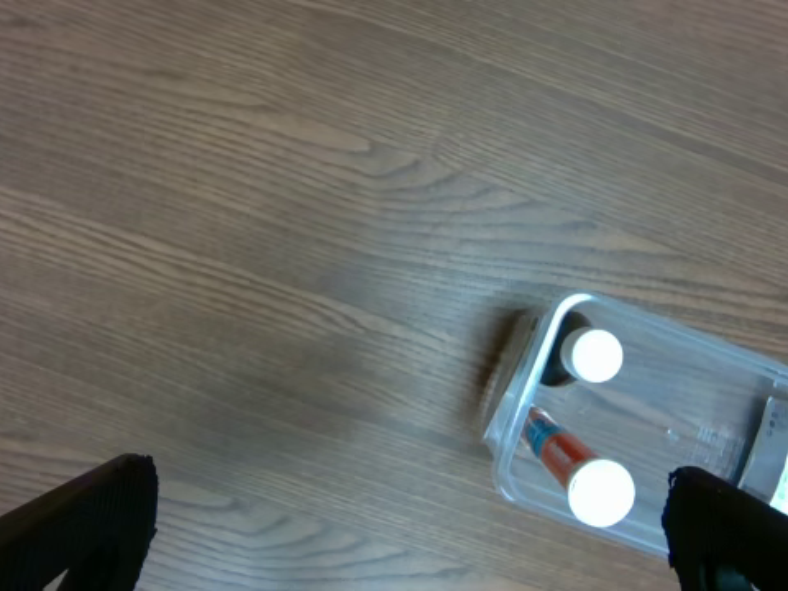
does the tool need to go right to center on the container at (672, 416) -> yes
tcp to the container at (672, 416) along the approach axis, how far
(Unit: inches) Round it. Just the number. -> 10
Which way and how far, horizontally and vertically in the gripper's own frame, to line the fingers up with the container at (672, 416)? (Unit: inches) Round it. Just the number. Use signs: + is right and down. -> [8, 8]
